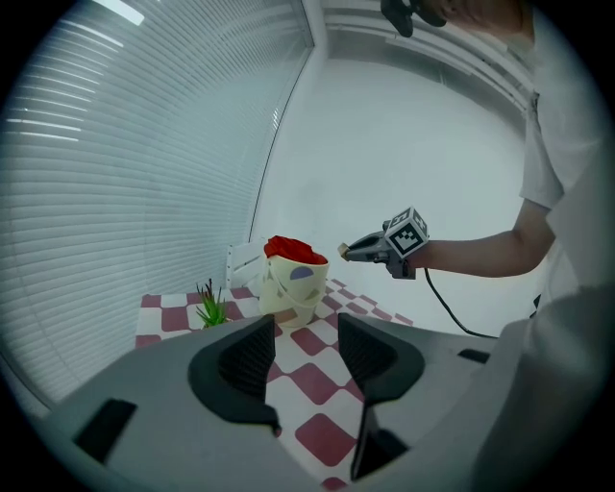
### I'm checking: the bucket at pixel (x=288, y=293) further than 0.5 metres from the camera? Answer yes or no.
No.

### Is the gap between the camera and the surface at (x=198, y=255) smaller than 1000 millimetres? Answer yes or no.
Yes.

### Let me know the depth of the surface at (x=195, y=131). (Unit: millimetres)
316 millimetres.

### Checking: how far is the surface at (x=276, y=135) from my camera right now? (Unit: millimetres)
690 millimetres.

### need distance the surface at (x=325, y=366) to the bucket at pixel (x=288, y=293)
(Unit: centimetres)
18.3 centimetres.

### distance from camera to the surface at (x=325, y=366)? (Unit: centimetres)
25.6 centimetres.

